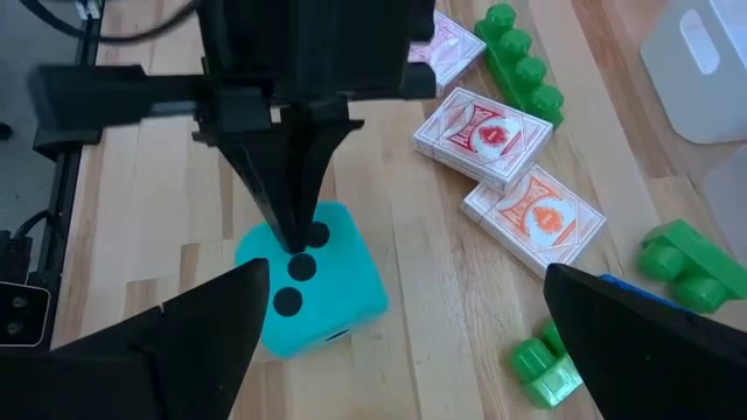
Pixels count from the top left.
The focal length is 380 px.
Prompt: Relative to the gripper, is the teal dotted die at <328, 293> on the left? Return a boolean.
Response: True

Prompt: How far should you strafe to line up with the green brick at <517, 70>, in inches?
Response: right by 4.5

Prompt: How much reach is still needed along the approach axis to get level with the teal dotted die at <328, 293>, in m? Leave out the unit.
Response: 0.095

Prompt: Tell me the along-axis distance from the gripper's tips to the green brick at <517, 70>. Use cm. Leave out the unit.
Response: 25.6

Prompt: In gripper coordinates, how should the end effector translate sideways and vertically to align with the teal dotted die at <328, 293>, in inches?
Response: left by 1.5 / down by 2.6

